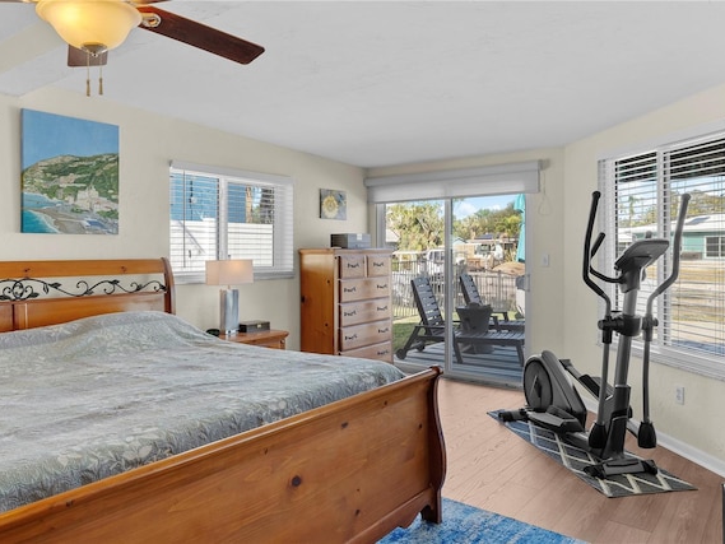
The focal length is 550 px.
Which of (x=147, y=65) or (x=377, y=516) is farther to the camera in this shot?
(x=147, y=65)

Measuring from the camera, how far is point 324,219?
5.55 meters

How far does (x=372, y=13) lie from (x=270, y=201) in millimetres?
2855

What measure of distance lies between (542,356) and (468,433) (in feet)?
2.54

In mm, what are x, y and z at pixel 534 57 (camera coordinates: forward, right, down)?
(2843, 881, -1096)

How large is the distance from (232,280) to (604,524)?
9.47ft

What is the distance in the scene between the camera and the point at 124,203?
383 cm

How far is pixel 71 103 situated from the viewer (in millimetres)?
3533

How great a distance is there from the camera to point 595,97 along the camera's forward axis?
11.5 feet

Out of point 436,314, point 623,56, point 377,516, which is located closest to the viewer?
point 377,516

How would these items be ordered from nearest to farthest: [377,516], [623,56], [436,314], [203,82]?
1. [377,516]
2. [623,56]
3. [203,82]
4. [436,314]

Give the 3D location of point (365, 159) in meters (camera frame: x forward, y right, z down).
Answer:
(5.60, 0.03, -1.13)

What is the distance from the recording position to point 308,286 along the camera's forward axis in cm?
516

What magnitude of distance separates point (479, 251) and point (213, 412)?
404 cm

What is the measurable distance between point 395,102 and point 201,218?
1804 millimetres

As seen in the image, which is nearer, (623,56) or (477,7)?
(477,7)

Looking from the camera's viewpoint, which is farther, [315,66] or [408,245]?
[408,245]

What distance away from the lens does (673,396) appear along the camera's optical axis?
361 cm

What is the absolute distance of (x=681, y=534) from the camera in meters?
2.46

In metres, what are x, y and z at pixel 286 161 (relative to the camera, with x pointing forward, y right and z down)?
(5.11, -0.70, -1.02)

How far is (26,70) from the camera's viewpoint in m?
2.83

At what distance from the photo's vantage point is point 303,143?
4.91 metres

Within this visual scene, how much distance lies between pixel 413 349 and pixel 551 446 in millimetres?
2470
